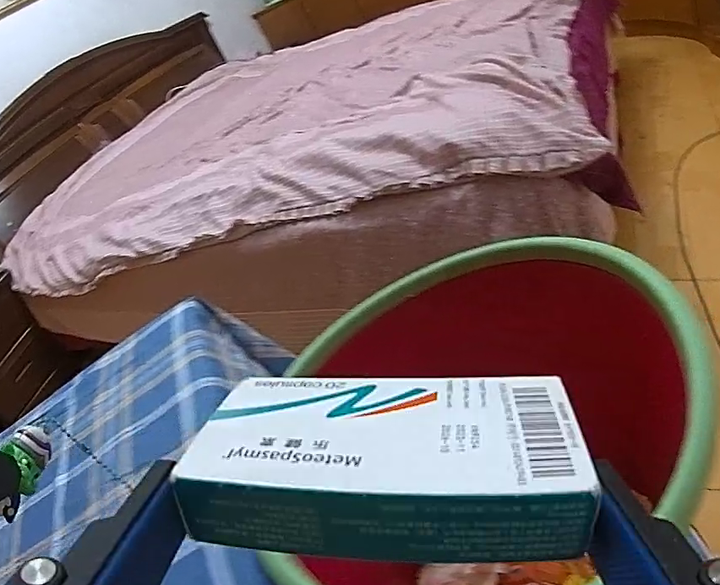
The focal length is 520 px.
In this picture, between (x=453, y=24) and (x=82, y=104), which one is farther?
(x=82, y=104)

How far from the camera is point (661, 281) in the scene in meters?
0.227

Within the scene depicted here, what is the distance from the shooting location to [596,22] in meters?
1.374

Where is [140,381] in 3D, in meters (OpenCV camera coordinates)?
(-0.209, 0.082, 0.458)

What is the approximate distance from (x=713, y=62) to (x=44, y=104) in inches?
120.45

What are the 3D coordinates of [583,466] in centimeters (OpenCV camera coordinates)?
(4.5, 3.5, 9.4)

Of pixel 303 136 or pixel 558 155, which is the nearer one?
pixel 558 155

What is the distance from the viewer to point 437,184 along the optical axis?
711mm

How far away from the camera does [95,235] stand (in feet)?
4.428

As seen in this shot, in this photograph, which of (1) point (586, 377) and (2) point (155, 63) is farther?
(2) point (155, 63)

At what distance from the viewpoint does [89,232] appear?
1413mm

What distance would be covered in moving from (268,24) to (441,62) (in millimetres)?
2802

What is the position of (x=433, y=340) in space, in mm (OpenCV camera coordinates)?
(50, 33, 355)

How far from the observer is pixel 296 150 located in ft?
3.120

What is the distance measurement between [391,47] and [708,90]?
1.242 metres

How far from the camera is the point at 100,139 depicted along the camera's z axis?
2.225 metres

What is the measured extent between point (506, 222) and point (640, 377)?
1.432 feet

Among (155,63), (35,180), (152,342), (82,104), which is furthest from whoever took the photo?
(155,63)

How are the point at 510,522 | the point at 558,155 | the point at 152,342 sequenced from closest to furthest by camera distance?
the point at 510,522
the point at 152,342
the point at 558,155

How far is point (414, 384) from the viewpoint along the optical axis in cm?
13.5

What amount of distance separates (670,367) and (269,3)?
12.482 feet

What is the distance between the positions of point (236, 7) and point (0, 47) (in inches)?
68.24

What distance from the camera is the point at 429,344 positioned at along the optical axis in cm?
35.5
